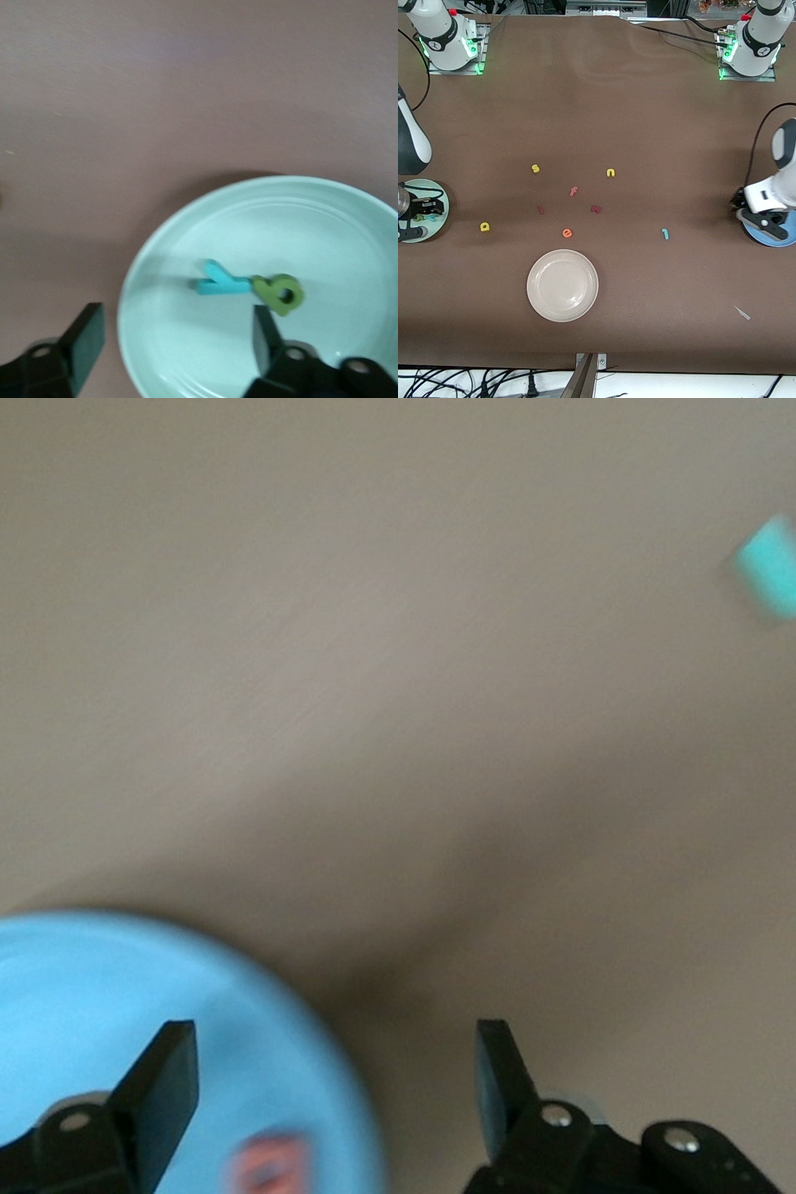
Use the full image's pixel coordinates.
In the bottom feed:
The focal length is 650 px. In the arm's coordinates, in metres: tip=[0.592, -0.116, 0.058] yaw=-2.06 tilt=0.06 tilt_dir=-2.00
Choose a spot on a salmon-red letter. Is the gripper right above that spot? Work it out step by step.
Salmon-red letter: at (272, 1166)
Where the gripper would land: (335, 961)
Offset right in the picture ~ -0.024 m
Offset up in the picture ~ -0.067 m
Picture right, in the arm's axes = (cos(yaw), sin(yaw)) = (cos(-2.06), sin(-2.06)) = (-0.470, -0.883)
Picture up, in the arm's axes = (-sin(yaw), cos(yaw)) = (0.883, -0.470)
Move = offset right * picture right + offset up * picture up = -0.024 * (-0.470, -0.883) + (-0.067) * (0.883, -0.470) = (-0.048, 0.053) m
New position = tip + move = (0.592, -0.116) + (-0.048, 0.053) = (0.544, -0.063) m
Distance to move = sqrt((-0.048)**2 + 0.053**2) = 0.072 m
Lined up (within 0.02 m)? 0.072 >= 0.02, so no
